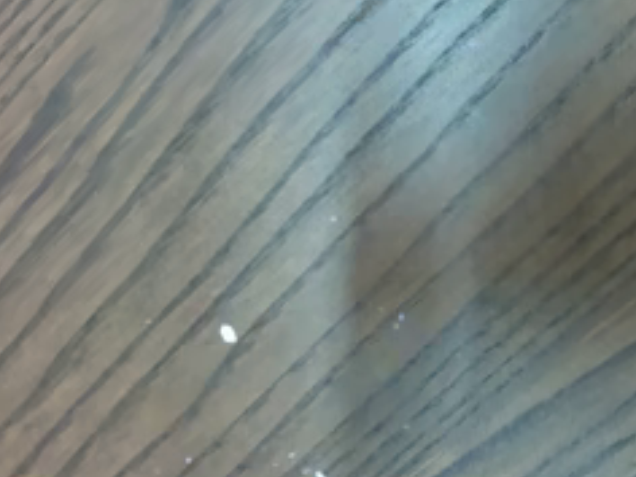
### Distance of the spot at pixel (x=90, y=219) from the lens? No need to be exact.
22 centimeters

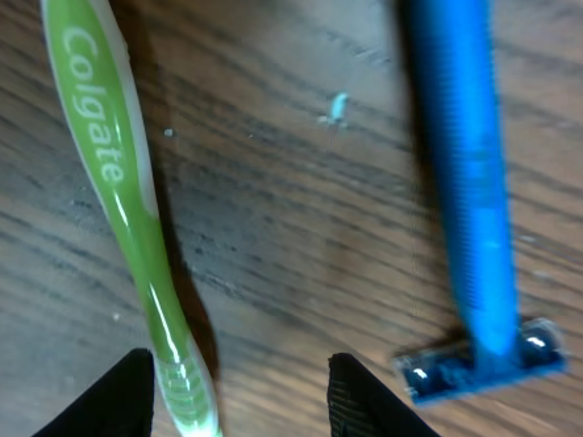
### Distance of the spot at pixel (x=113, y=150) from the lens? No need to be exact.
8 centimeters

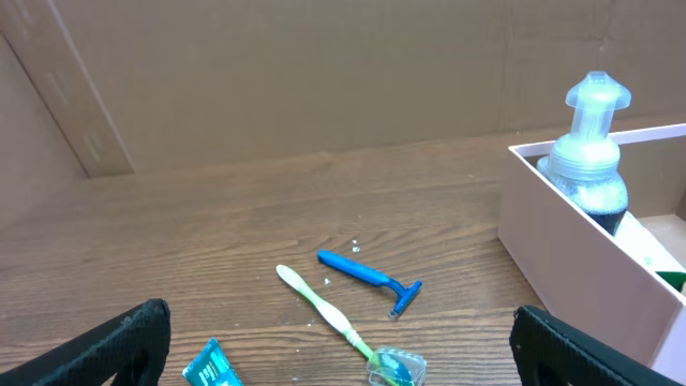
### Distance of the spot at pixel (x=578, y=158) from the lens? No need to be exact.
24 centimeters

